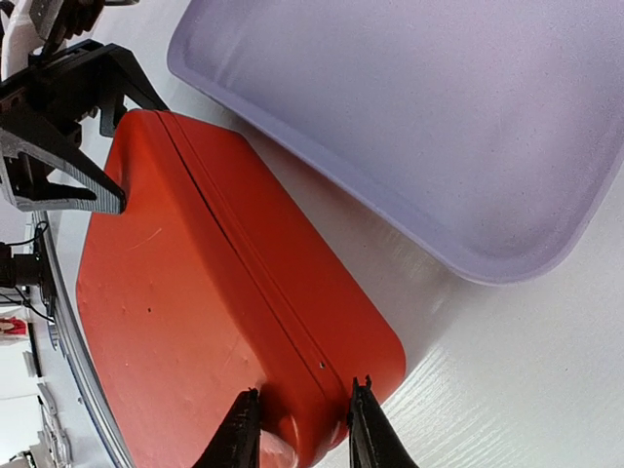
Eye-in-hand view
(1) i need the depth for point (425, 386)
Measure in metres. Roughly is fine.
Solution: 0.13 m.
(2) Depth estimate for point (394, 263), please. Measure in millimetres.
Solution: 140 mm.
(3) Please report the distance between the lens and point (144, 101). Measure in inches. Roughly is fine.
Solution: 7 in.
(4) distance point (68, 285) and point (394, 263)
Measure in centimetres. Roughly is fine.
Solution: 52 cm.
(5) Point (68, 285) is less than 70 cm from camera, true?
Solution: Yes.
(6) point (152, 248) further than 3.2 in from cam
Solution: Yes.
